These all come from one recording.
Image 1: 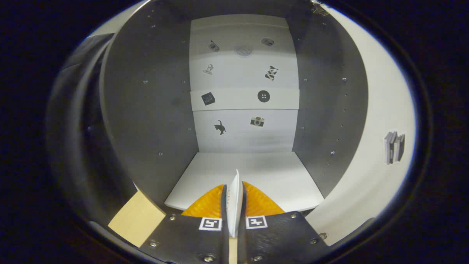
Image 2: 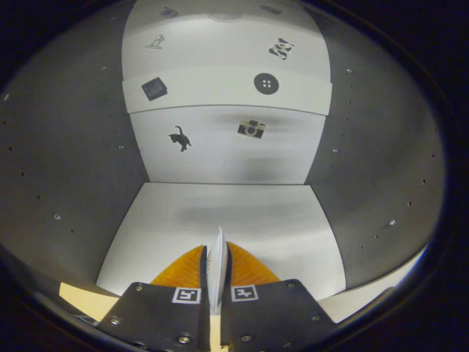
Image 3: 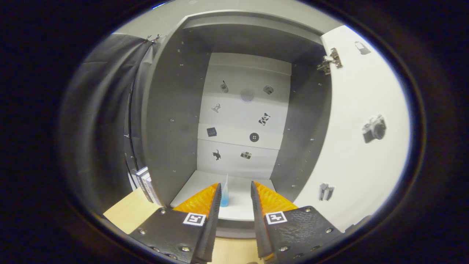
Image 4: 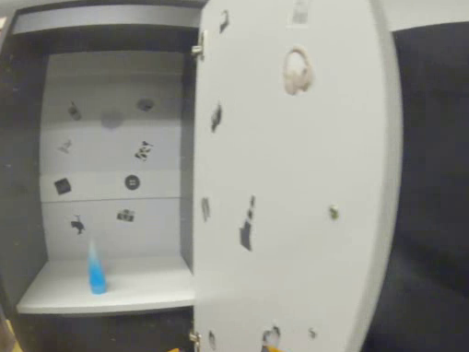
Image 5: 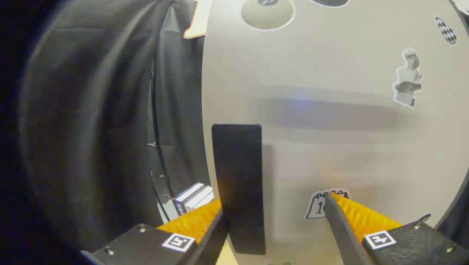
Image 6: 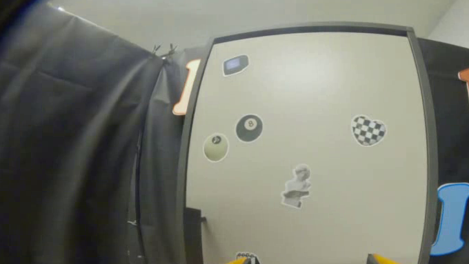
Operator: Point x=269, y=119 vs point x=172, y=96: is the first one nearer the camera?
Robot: yes
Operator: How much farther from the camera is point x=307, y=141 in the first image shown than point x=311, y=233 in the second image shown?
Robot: 3.7 inches
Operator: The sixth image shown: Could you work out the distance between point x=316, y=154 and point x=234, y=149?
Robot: ~4.5 inches
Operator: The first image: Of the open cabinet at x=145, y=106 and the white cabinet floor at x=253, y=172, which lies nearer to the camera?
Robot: the open cabinet
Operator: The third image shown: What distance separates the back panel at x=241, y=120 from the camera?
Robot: ~18.0 inches
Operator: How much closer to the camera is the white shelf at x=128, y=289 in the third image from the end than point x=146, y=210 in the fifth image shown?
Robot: 9.9 inches
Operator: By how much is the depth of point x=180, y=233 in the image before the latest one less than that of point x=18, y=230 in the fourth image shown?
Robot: 14.3 inches
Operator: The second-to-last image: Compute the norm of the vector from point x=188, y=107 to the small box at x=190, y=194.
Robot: ~15.1 inches
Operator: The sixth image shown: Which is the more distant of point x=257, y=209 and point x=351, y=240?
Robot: point x=257, y=209
